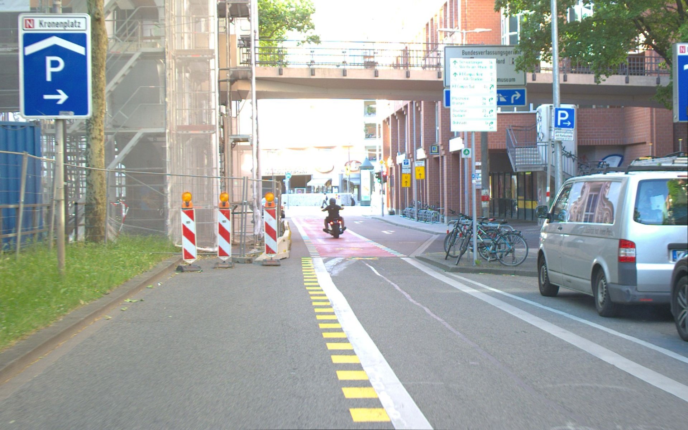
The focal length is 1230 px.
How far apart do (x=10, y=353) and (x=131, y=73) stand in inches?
806

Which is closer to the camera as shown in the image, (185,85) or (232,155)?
(185,85)

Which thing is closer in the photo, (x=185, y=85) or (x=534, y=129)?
(x=185, y=85)

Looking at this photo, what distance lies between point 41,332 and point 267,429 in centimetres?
497

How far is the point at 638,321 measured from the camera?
15428mm

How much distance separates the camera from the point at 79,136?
3042cm

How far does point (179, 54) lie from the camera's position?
30.9 meters

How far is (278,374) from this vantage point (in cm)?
1068

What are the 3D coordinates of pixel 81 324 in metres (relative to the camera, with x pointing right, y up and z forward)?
(-2.89, -1.26, 13.65)

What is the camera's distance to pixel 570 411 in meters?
8.95

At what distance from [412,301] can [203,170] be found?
47.8 ft

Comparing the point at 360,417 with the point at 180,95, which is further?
the point at 180,95

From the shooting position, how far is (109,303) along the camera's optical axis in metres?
16.2

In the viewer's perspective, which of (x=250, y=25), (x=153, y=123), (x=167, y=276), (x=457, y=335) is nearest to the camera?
(x=457, y=335)

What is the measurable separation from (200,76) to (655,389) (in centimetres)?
2853

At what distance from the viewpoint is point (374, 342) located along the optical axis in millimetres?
12965

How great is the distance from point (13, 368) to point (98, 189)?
20.9m

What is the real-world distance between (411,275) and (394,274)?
572mm

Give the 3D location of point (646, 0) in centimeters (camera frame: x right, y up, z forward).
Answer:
(644, 442, 2598)

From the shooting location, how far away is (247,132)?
135 ft

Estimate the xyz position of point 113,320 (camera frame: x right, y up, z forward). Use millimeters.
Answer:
(-2796, -1330, 15020)

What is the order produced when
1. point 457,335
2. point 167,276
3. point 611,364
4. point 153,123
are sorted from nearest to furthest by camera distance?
point 611,364 < point 457,335 < point 167,276 < point 153,123

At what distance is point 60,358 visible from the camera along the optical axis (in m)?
11.5
